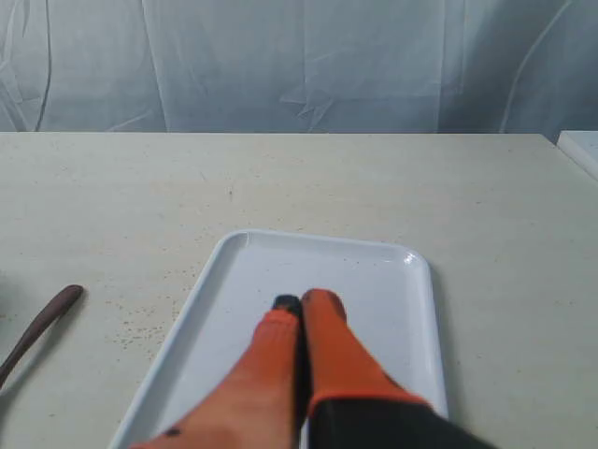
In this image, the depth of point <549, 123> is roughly 77.6 centimetres.
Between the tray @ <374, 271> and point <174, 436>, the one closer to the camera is point <174, 436>.
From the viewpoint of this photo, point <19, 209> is 50.2 centimetres away.
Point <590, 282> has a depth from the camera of 40.4 centimetres.
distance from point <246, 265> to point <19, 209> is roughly 27.1 centimetres
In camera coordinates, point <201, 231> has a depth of 46.9 centimetres.
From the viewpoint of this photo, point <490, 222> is 48.3 centimetres away.
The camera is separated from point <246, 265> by 42.2 centimetres.
